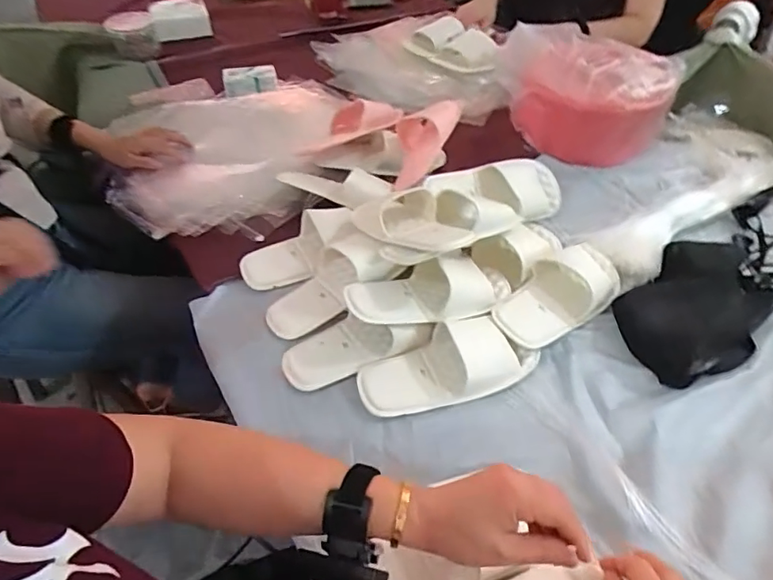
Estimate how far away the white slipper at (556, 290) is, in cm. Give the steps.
Edge pixels: (504, 333), (608, 258)
Physical size across the line of sight ≈ 17.3 cm
Size in pixels = √((608 - 504)² + (333 - 258)²) = 128 px
Focal length ≈ 530 px
Depth = focal length × physical size / size in pixels = 530 × 17.3 / 128 = 71.6 cm
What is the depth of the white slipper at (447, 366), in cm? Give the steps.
Edge pixels: (360, 398), (539, 351)
Physical size across the line of sight ≈ 22.4 cm
Size in pixels = √((539 - 360)² + (398 - 351)²) = 185 px
Depth = focal length × physical size / size in pixels = 530 × 22.4 / 185 = 64.2 cm
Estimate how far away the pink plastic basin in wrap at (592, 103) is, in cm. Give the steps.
Edge pixels: (503, 74), (682, 74)
Physical size across the line of sight ≈ 35.5 cm
Size in pixels = 682 - 503 = 179 px
Depth = focal length × physical size / size in pixels = 530 × 35.5 / 179 = 105.1 cm
